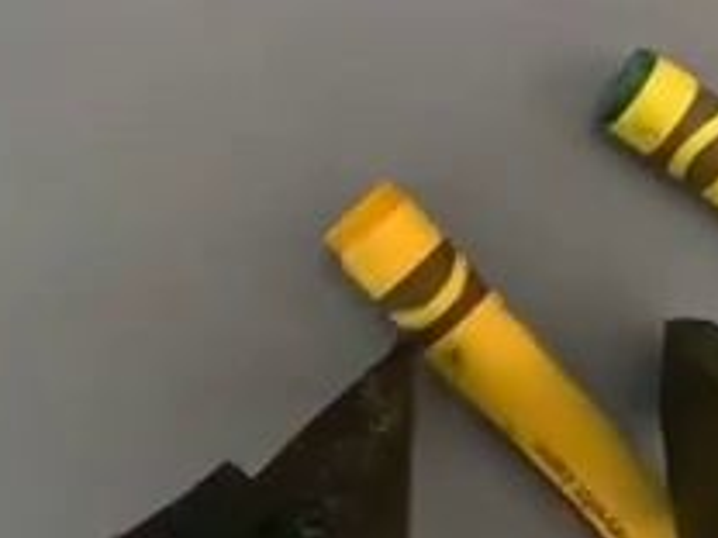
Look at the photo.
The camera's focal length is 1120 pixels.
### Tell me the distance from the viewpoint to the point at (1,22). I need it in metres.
roughly 0.104 m

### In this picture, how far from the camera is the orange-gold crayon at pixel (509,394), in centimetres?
roughly 10.3 cm

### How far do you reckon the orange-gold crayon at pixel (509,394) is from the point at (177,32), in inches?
roughly 1.8 in

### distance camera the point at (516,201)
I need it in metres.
roughly 0.107 m

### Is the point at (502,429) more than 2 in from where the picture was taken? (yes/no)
yes

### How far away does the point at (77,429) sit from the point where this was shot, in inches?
roughly 4.1 in

